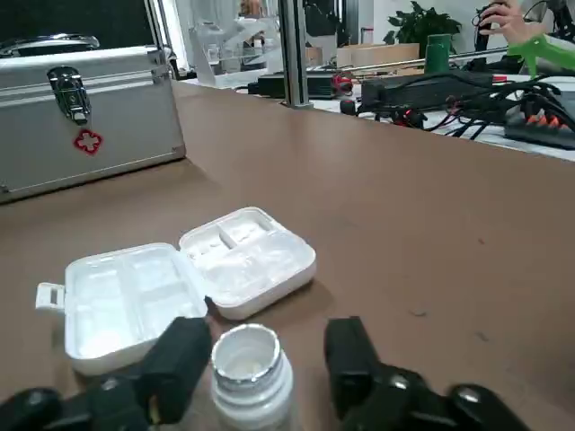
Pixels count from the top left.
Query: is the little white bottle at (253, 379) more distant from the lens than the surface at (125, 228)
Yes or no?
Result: no
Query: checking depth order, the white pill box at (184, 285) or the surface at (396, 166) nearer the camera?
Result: the white pill box at (184, 285)
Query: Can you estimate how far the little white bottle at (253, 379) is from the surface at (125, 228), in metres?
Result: 0.273 m
